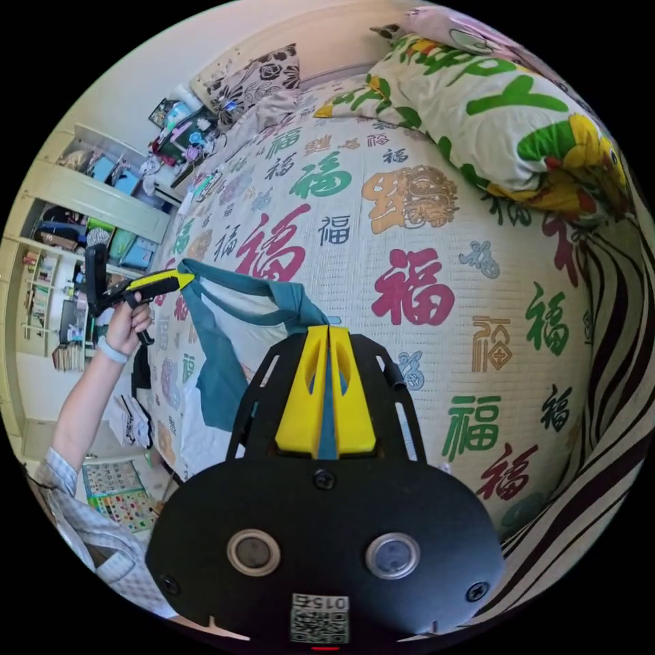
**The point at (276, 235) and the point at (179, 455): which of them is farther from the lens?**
point at (179, 455)

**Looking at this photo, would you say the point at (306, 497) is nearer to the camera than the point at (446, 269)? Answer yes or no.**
Yes.

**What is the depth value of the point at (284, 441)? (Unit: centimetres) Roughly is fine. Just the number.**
6

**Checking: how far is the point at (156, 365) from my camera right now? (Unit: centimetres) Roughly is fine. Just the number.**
65

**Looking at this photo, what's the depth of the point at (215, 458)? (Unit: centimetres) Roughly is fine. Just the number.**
43

